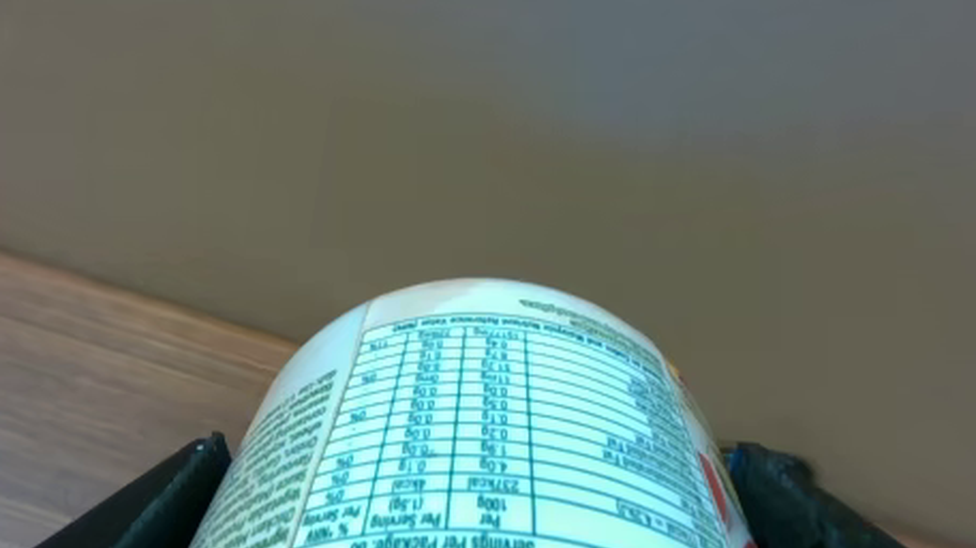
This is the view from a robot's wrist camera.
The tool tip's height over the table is 0.143 m.
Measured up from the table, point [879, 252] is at 0.116 m.
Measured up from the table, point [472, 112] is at 0.126 m.
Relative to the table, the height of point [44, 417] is 0.000 m.
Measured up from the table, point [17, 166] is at 0.047 m.
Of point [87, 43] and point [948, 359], point [87, 43] is higher.
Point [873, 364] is 0.072 m above the table.
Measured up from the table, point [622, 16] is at 0.167 m.
